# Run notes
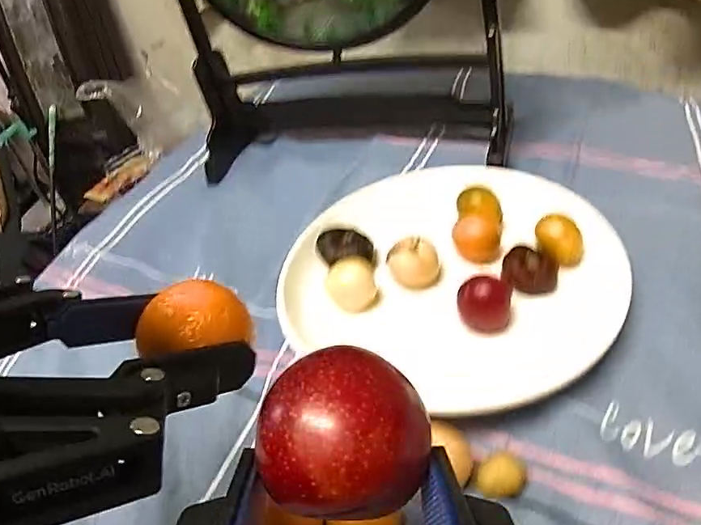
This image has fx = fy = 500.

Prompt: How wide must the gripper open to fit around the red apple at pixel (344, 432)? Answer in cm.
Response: 3.9

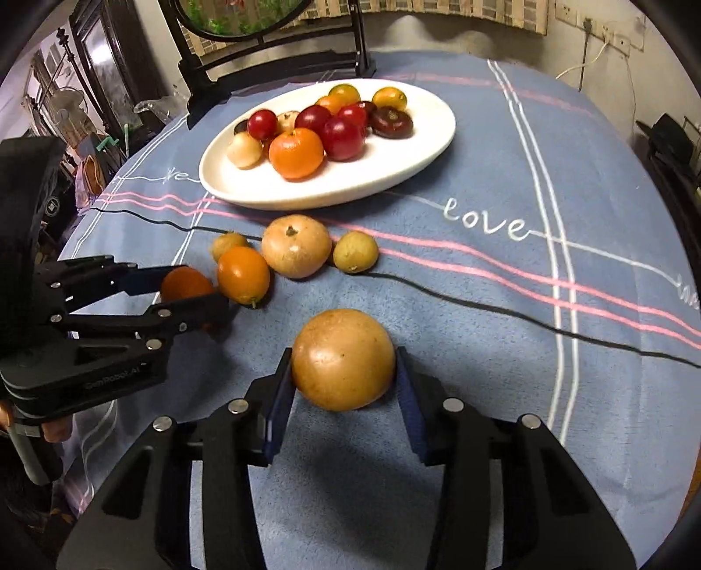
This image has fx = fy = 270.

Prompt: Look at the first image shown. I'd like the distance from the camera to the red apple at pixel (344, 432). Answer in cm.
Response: 9.8

